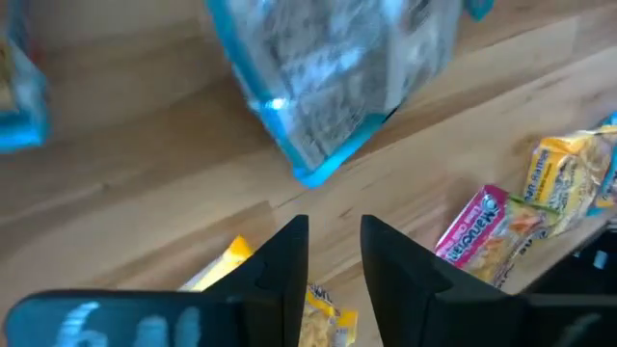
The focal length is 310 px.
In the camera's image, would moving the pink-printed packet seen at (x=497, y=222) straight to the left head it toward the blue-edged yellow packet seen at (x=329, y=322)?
Yes
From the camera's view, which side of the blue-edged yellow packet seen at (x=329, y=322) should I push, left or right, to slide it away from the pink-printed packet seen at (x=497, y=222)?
Right
